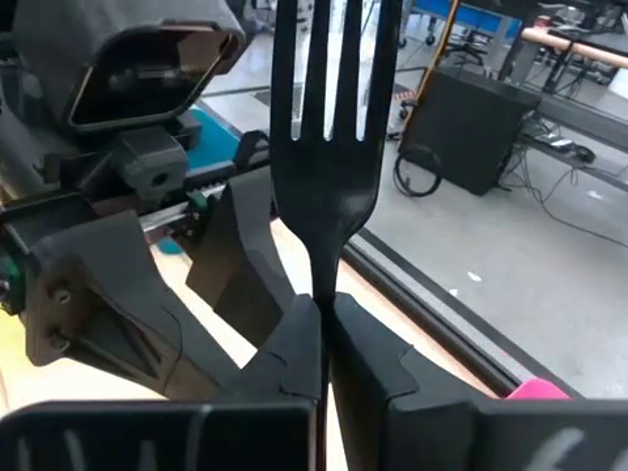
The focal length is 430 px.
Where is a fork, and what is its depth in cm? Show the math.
Position in the image: (323, 169)
Endpoints: (269, 151), (381, 162)
Apparent span = sqrt((381 - 269)^2 + (162 - 151)^2) = 113 px
Actual span: about 2.6 cm
Distance = focal length * actual span / apparent span = 430 * 2.6 / 113 = 9.9 cm
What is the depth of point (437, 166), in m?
2.384
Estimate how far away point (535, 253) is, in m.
2.107
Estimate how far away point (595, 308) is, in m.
1.860
